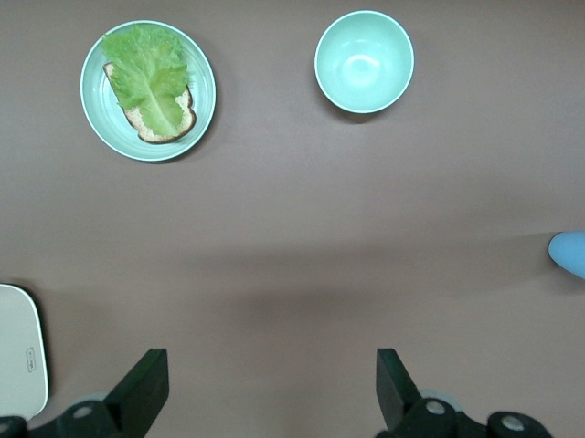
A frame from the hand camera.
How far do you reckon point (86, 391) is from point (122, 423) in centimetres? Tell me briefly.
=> Just about 62.7 centimeters.
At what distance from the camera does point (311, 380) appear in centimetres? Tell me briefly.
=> Looks like 60.0 centimeters.
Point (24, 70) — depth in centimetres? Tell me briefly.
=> Estimated at 53.8 centimeters.
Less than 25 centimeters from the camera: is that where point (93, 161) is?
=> no
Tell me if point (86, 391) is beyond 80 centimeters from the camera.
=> no
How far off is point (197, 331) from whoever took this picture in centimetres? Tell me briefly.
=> Roughly 59.1 centimeters from the viewpoint.
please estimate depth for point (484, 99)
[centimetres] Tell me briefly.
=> It's 53.6 centimeters away.
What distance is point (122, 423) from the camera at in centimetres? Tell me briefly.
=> Close to 11.2 centimeters.
